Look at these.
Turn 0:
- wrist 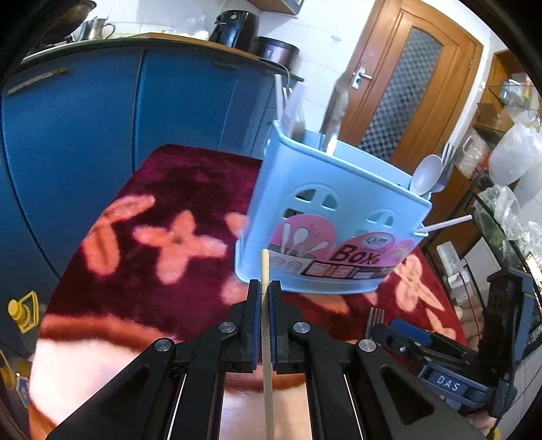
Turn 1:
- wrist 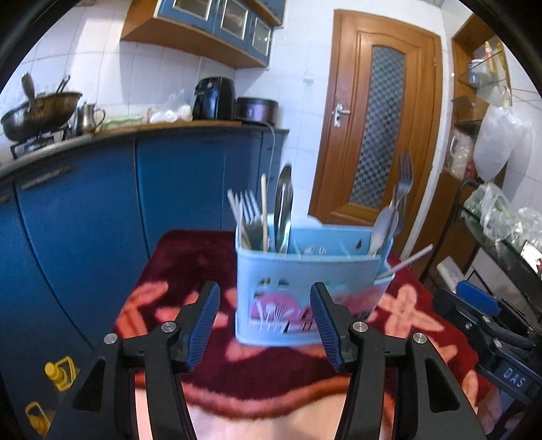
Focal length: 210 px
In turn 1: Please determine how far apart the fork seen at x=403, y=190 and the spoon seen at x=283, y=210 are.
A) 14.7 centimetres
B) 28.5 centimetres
A
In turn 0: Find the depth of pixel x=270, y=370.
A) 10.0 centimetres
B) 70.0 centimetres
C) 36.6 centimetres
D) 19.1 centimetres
A
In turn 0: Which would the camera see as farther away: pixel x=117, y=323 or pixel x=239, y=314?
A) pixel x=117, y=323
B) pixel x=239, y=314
A
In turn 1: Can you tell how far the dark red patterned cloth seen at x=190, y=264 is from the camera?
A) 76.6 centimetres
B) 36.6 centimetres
B
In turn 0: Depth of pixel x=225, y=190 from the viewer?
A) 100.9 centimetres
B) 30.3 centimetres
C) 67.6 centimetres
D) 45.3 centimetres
B
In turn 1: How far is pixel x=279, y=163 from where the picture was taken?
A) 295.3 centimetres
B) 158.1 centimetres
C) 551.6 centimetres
B
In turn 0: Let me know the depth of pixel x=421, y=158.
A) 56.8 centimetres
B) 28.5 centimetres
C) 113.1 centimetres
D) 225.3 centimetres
C
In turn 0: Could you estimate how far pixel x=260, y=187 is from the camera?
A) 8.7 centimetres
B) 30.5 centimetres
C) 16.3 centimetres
C
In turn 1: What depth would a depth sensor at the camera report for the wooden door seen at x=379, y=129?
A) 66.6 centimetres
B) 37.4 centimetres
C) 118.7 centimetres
C
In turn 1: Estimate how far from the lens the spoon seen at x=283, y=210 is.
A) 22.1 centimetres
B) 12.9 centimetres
A
